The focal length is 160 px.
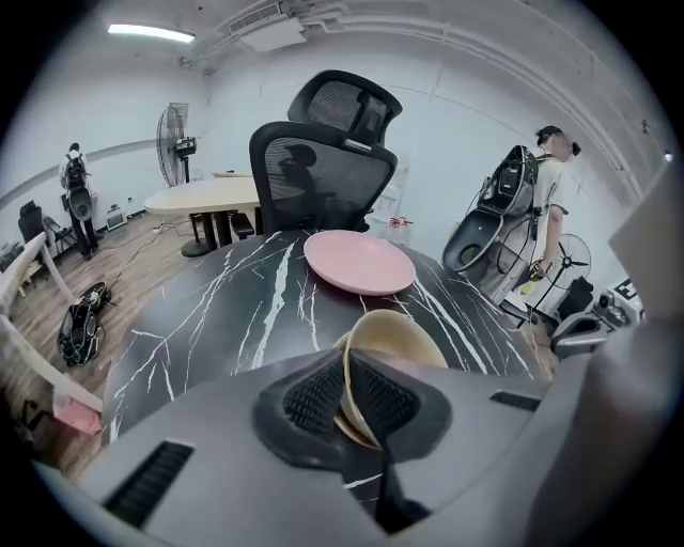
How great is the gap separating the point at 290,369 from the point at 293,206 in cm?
49.9

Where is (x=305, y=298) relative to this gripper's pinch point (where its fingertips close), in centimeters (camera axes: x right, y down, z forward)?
(-6.9, -1.2, 14.6)

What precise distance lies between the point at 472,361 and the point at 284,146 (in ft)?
1.923

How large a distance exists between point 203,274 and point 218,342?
0.156 meters

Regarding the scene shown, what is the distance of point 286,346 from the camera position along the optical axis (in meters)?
0.184

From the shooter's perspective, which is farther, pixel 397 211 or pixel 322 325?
pixel 397 211

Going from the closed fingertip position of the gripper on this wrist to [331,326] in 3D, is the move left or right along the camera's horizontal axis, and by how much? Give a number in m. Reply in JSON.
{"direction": "left", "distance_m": 0.024}

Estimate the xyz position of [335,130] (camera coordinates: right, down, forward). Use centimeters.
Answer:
(-1.9, -36.1, 33.0)

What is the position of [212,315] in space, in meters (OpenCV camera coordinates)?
(-0.185, 0.060, 0.188)

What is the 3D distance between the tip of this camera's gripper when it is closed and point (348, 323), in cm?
12.6

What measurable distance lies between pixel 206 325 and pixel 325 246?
10.97 inches

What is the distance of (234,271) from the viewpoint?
0.270 meters

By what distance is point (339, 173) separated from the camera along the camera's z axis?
17.52 inches

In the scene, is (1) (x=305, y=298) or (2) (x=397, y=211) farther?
(2) (x=397, y=211)

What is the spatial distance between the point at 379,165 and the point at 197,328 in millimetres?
632

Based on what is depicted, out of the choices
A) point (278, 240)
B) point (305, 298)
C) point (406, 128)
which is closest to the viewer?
point (305, 298)

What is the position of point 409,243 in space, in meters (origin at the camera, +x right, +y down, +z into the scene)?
(0.904, -0.407, 2.061)

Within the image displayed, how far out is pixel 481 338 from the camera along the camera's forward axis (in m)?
0.248

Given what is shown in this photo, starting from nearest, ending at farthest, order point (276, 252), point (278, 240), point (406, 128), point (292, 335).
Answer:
1. point (292, 335)
2. point (276, 252)
3. point (278, 240)
4. point (406, 128)

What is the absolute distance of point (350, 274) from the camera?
1.060 ft

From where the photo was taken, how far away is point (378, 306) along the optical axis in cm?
27.6

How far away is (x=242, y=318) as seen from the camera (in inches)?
7.81

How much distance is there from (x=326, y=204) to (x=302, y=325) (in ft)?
1.486

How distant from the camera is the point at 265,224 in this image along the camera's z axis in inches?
18.78

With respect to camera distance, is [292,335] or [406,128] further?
[406,128]

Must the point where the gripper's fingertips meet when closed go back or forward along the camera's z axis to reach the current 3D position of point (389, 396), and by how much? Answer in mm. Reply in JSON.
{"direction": "back", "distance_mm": 40}

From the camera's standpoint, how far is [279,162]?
0.348 m
